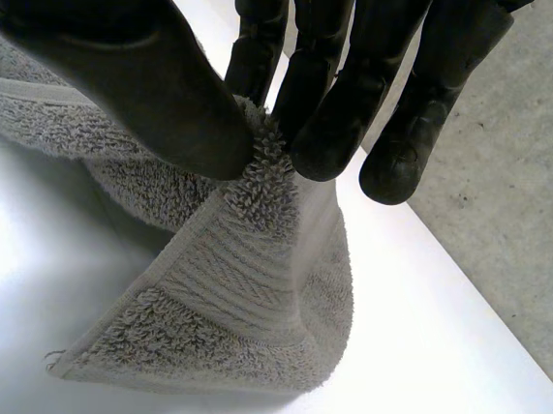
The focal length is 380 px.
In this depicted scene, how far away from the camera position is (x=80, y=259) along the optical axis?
0.706ft

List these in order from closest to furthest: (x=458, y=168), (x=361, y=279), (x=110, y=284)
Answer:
(x=110, y=284) → (x=361, y=279) → (x=458, y=168)

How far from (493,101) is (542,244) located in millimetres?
227

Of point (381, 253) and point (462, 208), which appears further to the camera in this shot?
point (462, 208)

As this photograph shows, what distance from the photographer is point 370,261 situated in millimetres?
445

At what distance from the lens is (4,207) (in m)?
0.206

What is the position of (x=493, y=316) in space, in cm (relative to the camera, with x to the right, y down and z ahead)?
(33.4, 16.9, 58.9)

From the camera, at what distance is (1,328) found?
0.574 ft

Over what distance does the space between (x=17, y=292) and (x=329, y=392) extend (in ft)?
0.720

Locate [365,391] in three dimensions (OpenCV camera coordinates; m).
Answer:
(0.073, 0.151, 0.312)

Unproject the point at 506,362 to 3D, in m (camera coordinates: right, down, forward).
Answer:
(0.309, 0.209, 0.514)

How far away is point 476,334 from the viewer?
0.508 meters

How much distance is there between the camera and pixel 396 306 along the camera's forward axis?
41.6cm

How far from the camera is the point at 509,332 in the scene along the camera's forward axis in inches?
23.36

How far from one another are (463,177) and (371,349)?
39.1cm

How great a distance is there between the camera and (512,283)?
1.948ft

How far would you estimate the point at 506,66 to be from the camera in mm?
568

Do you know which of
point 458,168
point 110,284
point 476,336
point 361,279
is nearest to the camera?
point 110,284

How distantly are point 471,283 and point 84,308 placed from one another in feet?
1.956

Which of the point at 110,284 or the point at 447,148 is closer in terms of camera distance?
the point at 110,284

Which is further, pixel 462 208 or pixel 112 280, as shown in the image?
pixel 462 208

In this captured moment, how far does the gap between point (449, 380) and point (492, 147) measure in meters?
0.369
